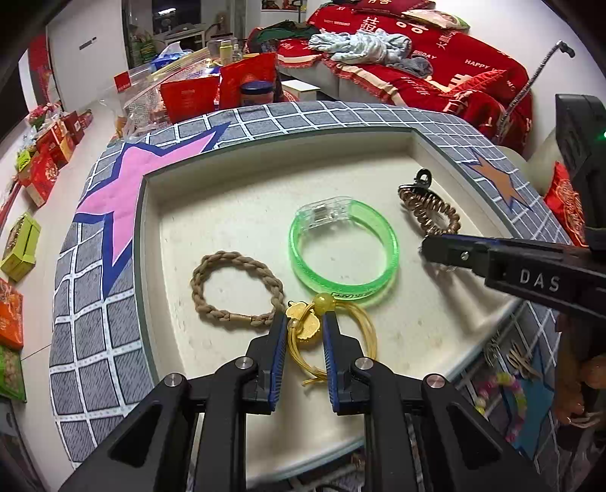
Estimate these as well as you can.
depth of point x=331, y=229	0.17 m
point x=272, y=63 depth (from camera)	0.51 m
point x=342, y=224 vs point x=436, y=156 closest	Point x=342, y=224
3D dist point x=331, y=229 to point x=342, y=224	0.01 m
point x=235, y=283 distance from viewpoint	0.14 m
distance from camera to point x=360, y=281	0.15 m
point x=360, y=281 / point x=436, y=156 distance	0.18 m
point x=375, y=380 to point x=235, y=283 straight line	0.10 m
